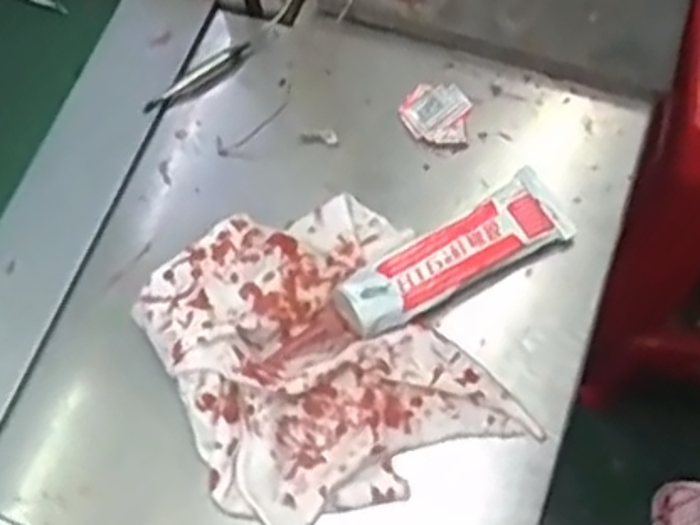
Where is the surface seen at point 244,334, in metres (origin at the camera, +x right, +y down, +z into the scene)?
(-0.042, 0.028, 0.392)

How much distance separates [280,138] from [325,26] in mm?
67

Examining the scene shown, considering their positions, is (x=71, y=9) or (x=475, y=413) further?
(x=71, y=9)

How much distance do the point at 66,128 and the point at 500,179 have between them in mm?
210

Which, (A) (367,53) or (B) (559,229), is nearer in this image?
(B) (559,229)

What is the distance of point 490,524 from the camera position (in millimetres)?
384

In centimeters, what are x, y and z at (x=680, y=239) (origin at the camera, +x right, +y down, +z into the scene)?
(29.0, -2.0, 86.6)

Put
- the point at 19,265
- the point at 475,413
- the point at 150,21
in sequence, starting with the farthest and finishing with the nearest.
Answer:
the point at 150,21 → the point at 19,265 → the point at 475,413

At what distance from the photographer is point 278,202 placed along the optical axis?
0.446 metres

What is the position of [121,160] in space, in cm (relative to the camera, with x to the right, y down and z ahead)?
(-10.7, -4.8, 46.1)

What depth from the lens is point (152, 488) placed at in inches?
15.56

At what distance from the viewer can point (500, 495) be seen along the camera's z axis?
15.30 inches

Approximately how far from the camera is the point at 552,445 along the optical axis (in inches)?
15.59

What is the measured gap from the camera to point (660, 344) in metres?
0.992

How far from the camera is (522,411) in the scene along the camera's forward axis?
39.9 cm

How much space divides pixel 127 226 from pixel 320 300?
0.102 metres

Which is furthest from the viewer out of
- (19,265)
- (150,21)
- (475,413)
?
(150,21)

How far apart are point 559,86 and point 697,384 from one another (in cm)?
65.0

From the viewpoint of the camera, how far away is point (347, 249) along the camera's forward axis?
42.4 cm

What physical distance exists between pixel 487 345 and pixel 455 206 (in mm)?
68

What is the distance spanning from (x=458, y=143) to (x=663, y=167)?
421 millimetres

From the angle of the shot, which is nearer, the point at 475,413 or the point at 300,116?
the point at 475,413

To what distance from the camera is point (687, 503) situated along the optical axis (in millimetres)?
321
